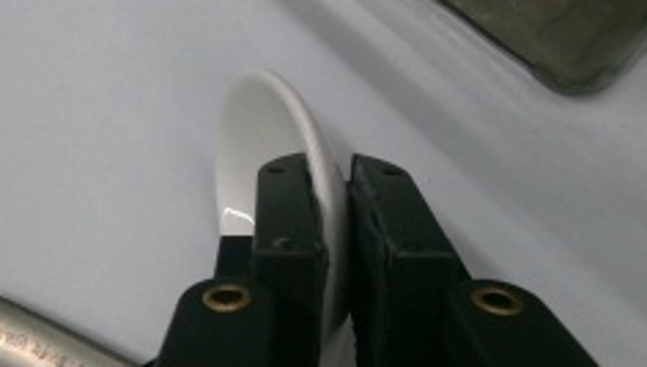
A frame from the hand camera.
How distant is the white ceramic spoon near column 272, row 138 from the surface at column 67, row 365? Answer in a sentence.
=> The vector from the surface at column 67, row 365 to the white ceramic spoon near column 272, row 138 has a length of 2.3 in.
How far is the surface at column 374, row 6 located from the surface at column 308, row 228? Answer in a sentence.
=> The Euclidean distance from the surface at column 374, row 6 to the surface at column 308, row 228 measures 3.6 in.
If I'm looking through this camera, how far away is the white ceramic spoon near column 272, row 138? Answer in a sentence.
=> The white ceramic spoon near column 272, row 138 appears at a camera distance of 4.7 in.
